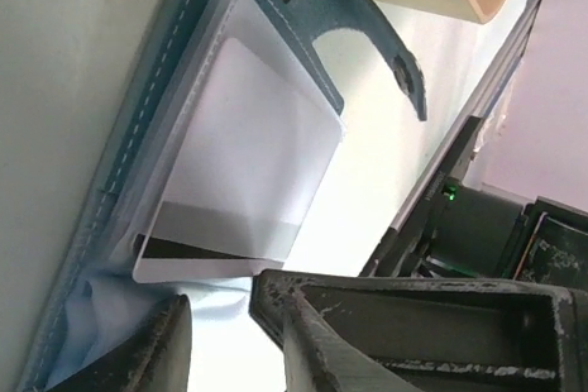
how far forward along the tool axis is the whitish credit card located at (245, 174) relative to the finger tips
about 2.1 cm
